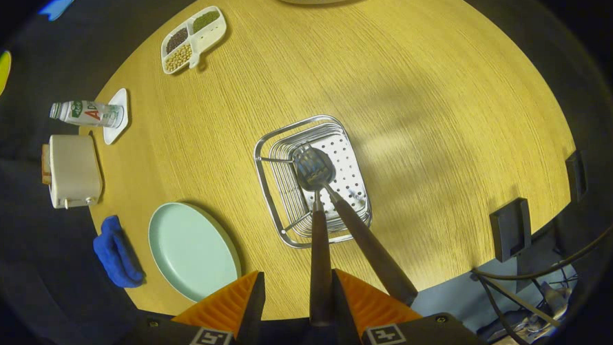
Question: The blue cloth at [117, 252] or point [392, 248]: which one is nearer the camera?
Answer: point [392, 248]

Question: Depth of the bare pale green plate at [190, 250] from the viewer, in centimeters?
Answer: 31.6 centimetres

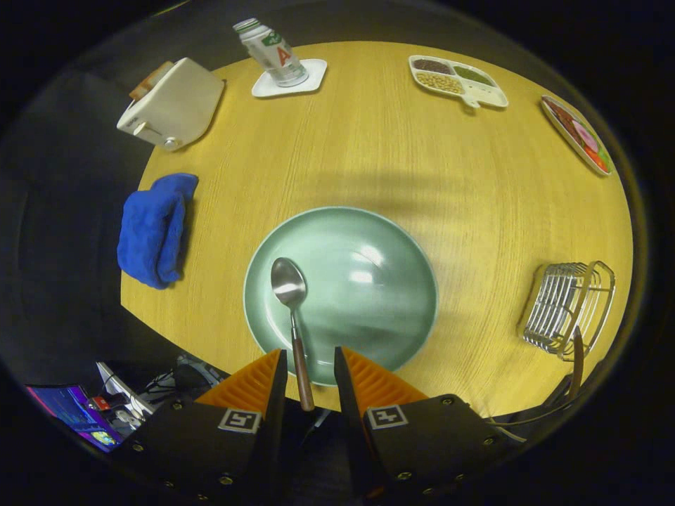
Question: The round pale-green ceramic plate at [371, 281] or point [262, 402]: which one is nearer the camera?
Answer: point [262, 402]

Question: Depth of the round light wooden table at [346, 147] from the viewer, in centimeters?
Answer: 26.0 centimetres

